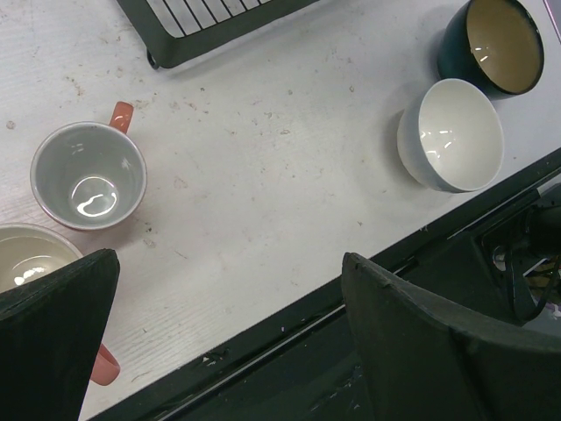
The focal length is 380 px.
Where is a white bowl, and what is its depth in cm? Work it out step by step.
Location: (451, 132)
Edge pixels: (450, 79), (450, 192)
Size in the image = 192 − 79 = 113 px
Physical size ≈ 11.9 cm
Depth = focal length × physical size ÷ size in the image = 380 × 11.9 ÷ 113 = 40.0 cm
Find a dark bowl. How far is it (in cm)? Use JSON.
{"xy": [494, 45], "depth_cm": 46.0}
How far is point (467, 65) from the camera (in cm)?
40.9
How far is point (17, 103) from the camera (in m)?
0.305
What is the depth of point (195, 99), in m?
0.358
